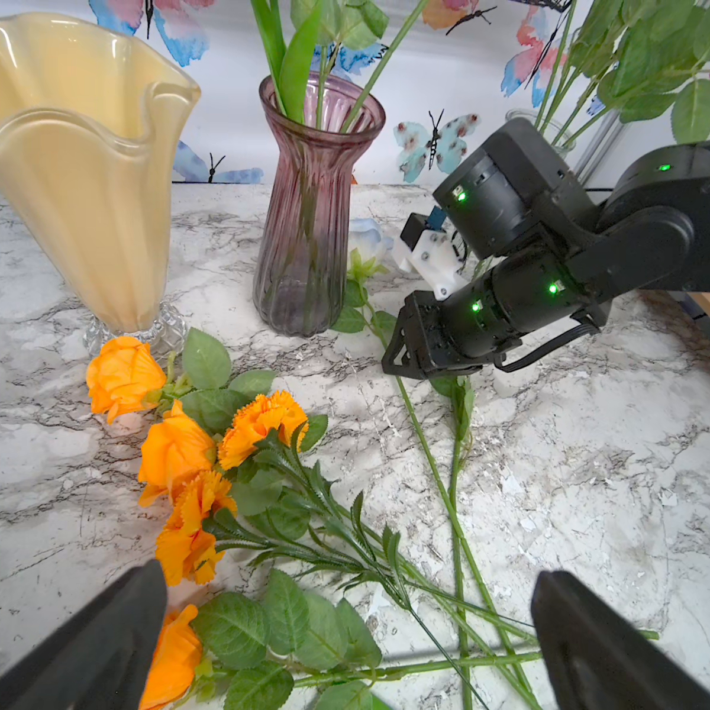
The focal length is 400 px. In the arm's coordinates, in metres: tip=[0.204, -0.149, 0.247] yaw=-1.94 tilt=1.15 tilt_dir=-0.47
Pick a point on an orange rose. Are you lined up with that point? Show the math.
Orange rose: at (123, 376)
Going straight down, the gripper lands at: (275, 658)
Gap right in the image ≈ -0.144 m
Gap up in the image ≈ 0.174 m
Image right, in the arm's axes = (cos(yaw), sin(yaw)) = (cos(-1.94), sin(-1.94)) = (-0.361, -0.933)
Image up, in the arm's axes = (-sin(yaw), cos(yaw)) = (0.933, -0.361)
Move = gap right * image right + gap up * image up = -0.144 * (-0.361, -0.933) + 0.174 * (0.933, -0.361) = (0.214, 0.072) m
New position = tip + move = (0.204, -0.149) + (0.214, 0.072) = (0.418, -0.077) m
Distance to move = sqrt(0.214^2 + 0.072^2) = 0.226 m
Lined up (within 0.02 m)? 0.226 >= 0.02, so no
